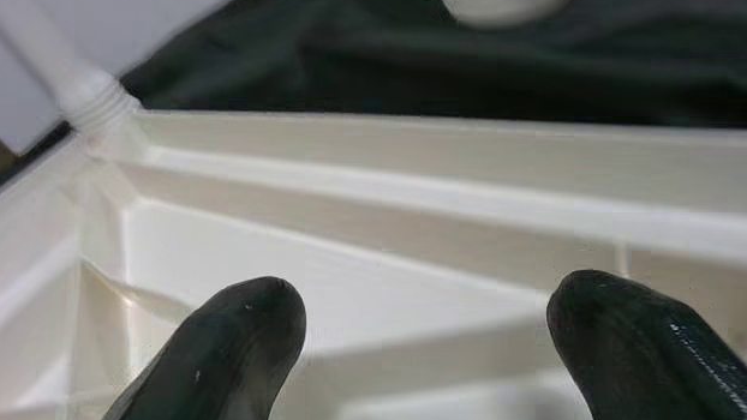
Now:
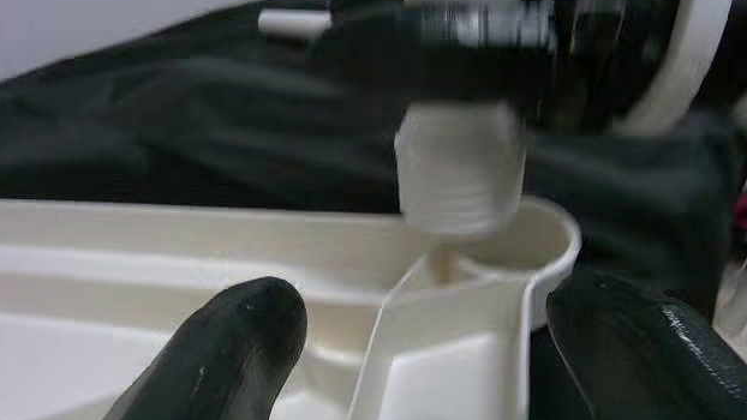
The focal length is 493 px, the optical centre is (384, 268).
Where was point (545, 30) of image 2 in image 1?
out of view
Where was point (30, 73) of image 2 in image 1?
[211, 10]
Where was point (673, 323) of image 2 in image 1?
on the gripper
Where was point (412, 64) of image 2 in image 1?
out of view
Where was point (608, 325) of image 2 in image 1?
on the gripper
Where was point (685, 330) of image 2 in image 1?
on the gripper
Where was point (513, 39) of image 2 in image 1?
out of view
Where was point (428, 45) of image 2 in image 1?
out of view
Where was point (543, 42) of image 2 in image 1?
out of view
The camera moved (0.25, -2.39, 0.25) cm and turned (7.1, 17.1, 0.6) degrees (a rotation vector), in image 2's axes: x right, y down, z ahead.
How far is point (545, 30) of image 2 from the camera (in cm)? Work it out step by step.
Match in image 1: out of view, so can't triangulate
Depth by eye ≈ 12.1 cm
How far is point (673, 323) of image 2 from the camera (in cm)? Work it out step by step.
Match in image 1: it moves with the camera, so can't triangulate
Depth by eye ≈ 6.8 cm
